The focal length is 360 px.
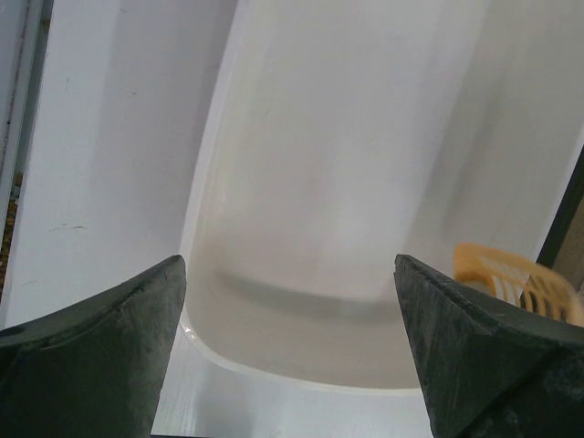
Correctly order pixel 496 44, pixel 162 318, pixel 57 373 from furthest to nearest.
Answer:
pixel 496 44
pixel 162 318
pixel 57 373

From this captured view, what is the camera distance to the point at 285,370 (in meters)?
0.31

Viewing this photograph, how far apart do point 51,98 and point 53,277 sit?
0.542 feet

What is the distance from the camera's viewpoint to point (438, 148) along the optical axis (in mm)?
395

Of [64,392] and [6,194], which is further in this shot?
[6,194]

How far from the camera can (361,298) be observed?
0.41 meters

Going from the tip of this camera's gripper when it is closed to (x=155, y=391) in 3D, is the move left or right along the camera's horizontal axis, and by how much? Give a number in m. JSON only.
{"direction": "left", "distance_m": 0.044}

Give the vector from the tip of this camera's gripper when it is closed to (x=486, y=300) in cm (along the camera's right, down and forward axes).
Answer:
(5.3, 0.3, -5.5)

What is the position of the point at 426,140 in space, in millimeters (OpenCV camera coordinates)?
(145, -87, 390)

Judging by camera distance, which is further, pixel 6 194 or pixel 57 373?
pixel 6 194

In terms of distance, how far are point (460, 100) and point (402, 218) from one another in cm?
14.4

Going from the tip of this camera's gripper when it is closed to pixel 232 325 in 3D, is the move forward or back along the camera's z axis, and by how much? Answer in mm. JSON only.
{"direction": "forward", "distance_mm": 183}

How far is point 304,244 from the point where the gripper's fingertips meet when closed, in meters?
0.23

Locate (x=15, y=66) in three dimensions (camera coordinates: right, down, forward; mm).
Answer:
(-242, -133, 305)

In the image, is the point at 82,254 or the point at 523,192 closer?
the point at 82,254

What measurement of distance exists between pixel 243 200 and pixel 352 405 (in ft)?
0.97

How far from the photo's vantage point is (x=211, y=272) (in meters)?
0.36

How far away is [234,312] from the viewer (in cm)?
35.2

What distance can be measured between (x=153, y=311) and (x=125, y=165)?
0.25 m

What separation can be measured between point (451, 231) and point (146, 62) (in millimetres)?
368

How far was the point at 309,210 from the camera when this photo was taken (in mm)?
376

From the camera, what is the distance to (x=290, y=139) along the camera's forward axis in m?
0.36

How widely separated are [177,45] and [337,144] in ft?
0.58

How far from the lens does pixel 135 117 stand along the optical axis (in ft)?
1.06

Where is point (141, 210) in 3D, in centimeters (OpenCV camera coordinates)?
(-14.7, -0.9, 34.0)

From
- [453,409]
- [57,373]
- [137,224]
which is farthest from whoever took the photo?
[137,224]

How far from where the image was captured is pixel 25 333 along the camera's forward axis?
74mm
